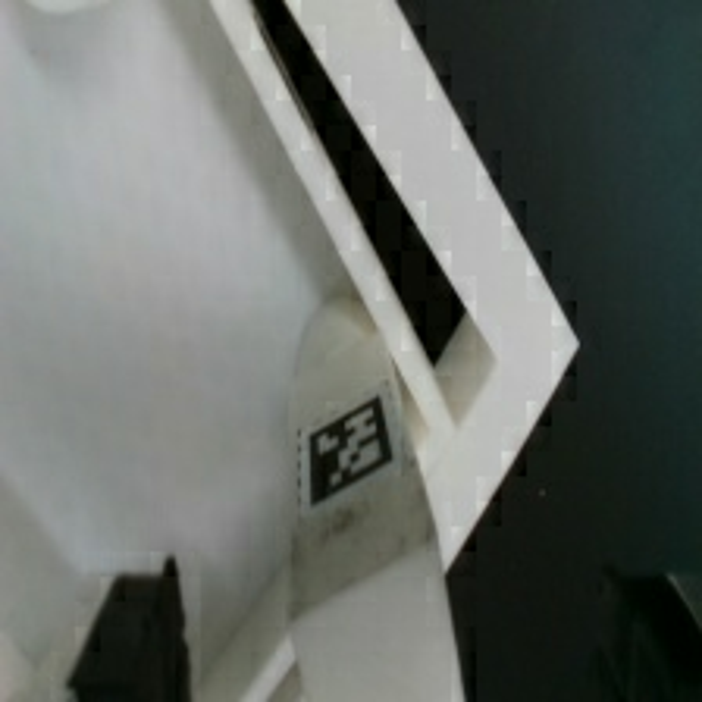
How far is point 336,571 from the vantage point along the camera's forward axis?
99 millimetres

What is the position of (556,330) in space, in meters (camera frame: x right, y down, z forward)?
(0.065, -0.003, 0.162)

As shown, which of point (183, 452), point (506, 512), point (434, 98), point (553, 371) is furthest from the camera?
point (506, 512)

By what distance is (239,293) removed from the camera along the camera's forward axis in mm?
174

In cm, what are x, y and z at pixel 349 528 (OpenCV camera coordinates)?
(-0.1, 2.2, 10.4)

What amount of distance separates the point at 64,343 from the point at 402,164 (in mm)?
120

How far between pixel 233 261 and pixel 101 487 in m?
0.07

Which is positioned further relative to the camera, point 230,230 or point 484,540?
point 484,540

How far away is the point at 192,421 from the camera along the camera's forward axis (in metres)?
0.18

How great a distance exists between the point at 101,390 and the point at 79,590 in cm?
4.9

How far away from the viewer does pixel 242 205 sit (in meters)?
0.17

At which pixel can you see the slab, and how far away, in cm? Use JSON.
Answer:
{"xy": [126, 346], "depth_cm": 17.4}

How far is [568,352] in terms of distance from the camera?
0.16 metres

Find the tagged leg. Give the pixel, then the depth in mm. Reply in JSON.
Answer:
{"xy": [346, 446], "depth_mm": 122}

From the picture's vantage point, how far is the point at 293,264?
174 millimetres

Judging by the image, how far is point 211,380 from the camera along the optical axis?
0.18 metres

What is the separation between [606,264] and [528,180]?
3.9 centimetres

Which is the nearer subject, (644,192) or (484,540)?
(644,192)

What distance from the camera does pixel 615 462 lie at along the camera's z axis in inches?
8.27
